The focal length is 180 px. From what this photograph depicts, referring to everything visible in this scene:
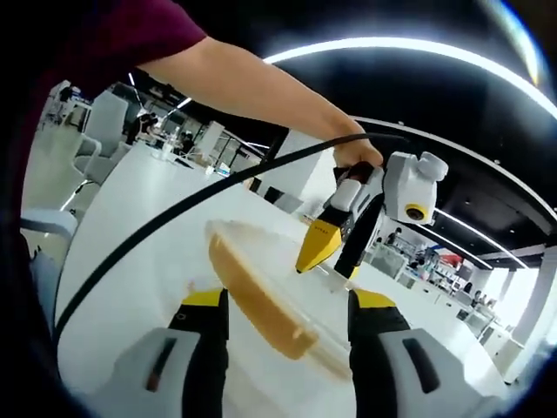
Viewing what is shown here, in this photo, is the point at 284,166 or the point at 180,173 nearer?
the point at 180,173

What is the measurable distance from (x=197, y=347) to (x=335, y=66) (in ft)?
10.394

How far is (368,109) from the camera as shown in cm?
267.8

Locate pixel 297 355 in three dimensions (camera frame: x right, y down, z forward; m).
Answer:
(0.004, 0.076, 0.076)

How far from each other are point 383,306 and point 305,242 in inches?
3.33

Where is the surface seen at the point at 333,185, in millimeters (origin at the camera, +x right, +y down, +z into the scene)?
(946, -580, 3863)

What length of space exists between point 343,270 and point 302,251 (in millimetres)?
92

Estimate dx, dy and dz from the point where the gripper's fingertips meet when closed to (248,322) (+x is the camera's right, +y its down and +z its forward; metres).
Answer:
(-0.056, 0.063, 0.040)

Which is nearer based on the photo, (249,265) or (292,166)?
(249,265)

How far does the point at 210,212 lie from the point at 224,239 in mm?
364

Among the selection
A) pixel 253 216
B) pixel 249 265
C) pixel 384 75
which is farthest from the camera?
pixel 384 75

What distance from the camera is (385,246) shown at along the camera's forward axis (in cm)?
205.8

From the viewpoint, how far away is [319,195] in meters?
3.673

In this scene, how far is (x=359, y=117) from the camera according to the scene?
295.2 centimetres

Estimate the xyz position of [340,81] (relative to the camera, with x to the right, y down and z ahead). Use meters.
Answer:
(0.837, -2.152, 2.388)

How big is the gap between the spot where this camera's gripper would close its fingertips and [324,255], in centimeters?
3.1

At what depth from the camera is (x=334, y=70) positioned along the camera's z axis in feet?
7.275

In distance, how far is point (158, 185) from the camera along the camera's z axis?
0.423 metres

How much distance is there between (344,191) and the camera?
6.33 inches

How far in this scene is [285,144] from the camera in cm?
401.9

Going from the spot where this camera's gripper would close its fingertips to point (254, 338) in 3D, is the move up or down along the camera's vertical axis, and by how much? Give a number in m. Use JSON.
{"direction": "down", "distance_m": 0.071}

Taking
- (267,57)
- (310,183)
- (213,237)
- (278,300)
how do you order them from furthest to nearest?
(310,183)
(267,57)
(213,237)
(278,300)

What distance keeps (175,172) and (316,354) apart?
0.857 meters

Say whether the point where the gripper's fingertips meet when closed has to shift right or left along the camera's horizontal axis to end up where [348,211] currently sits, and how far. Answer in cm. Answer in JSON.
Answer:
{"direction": "right", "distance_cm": 4.0}

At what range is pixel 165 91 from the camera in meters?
4.394

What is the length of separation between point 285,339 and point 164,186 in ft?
1.745

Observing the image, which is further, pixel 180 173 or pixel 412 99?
pixel 412 99
